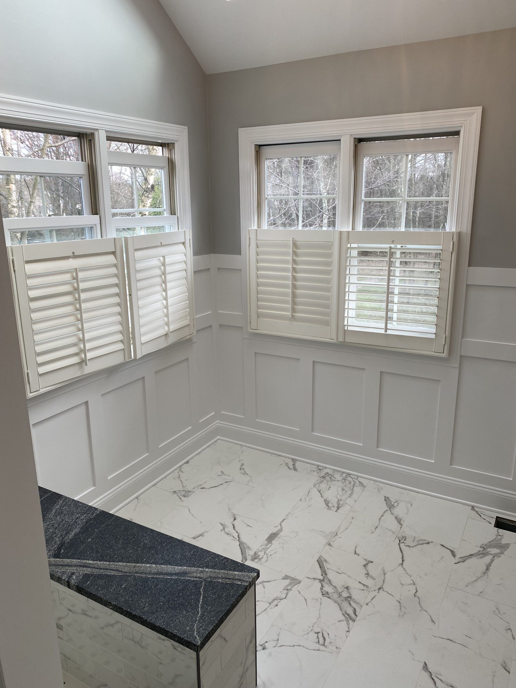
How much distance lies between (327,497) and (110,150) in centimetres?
224

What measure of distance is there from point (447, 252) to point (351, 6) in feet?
4.25

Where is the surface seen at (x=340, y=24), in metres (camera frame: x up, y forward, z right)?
(1.62, 2.57, 0.42)

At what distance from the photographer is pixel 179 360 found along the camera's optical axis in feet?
10.6

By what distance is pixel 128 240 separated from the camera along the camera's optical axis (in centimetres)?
259

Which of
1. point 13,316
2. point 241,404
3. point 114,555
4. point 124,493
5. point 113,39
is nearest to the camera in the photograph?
point 13,316

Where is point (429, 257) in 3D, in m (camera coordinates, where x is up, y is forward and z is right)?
(0.46, 2.71, 0.91)

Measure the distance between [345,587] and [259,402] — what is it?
57.1 inches

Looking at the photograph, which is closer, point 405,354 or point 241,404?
point 405,354

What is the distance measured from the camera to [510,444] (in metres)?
2.72

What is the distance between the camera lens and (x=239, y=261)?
3309mm

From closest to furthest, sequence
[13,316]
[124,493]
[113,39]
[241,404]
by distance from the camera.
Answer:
[13,316] → [113,39] → [124,493] → [241,404]

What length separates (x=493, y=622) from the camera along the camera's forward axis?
2080 millimetres

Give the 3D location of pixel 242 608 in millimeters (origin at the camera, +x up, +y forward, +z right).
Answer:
(-772, 1487, -45)

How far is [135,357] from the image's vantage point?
2.75m

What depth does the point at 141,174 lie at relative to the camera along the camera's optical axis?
2836mm

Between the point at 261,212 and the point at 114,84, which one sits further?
the point at 261,212

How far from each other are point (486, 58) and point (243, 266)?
5.58 ft

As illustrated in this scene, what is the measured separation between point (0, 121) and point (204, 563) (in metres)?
1.86

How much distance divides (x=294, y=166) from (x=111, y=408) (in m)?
1.78

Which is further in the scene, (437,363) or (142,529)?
(437,363)

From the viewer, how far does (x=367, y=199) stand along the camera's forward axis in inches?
114

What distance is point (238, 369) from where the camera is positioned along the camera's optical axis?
3.54m
